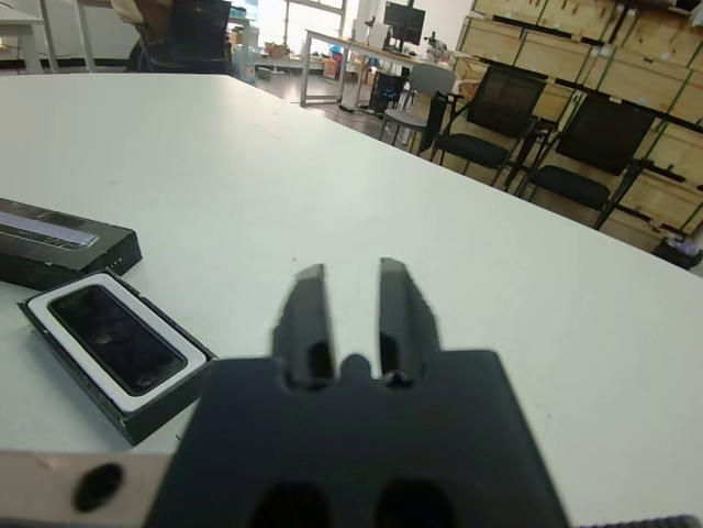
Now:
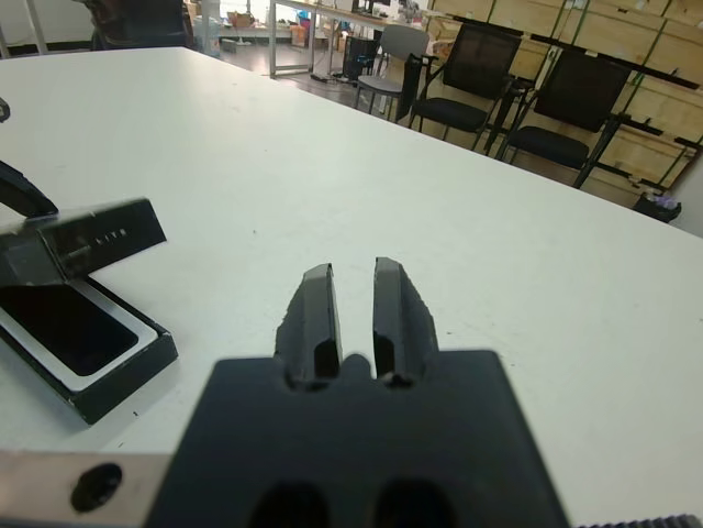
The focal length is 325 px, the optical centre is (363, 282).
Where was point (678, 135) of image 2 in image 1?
[700, 183]
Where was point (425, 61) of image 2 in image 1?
[451, 98]
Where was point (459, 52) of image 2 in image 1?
[484, 92]
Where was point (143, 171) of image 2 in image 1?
[189, 192]
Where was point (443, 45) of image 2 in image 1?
[468, 85]
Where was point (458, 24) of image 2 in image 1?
[484, 66]
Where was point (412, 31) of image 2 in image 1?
[439, 70]
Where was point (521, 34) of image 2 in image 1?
[545, 78]
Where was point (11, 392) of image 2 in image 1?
[57, 405]
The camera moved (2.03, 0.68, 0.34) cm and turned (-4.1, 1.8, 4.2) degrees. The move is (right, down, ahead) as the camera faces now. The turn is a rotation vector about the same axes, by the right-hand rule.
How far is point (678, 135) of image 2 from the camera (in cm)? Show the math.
In image 1: (700, 183)
Lens distortion: too large to triangulate
Depth ≈ 189.0 cm
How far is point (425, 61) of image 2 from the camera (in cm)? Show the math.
In image 1: (451, 98)
Lens distortion: small
Without the rotation = (451, 98) rotated by (4.1, -1.8, -4.2) degrees = (429, 62)
Shift in x = 429 − 425 = 4 px, too small to triangulate
Depth ≈ 230.5 cm
